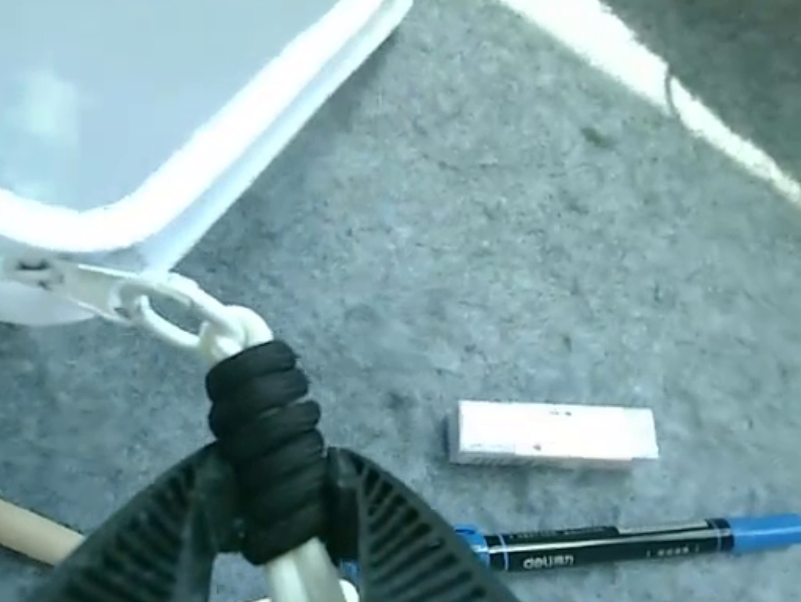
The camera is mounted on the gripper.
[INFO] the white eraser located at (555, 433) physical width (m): 0.018
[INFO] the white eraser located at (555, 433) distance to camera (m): 0.211
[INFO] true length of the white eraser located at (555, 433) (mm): 61
